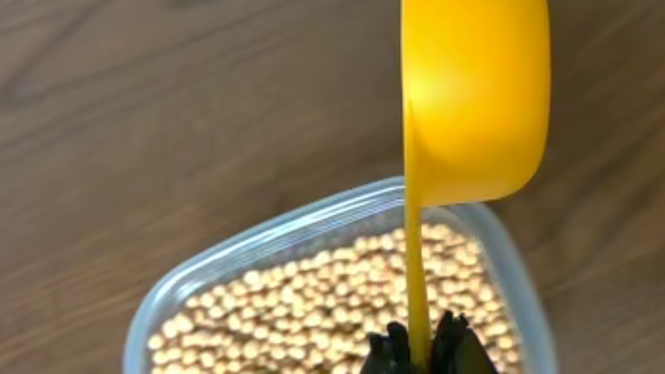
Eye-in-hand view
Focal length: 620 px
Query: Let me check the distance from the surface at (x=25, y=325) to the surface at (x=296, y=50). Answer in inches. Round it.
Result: about 8 inches
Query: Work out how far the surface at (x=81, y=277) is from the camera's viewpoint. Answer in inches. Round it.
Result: about 14 inches
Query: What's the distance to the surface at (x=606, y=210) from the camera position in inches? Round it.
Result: about 11 inches
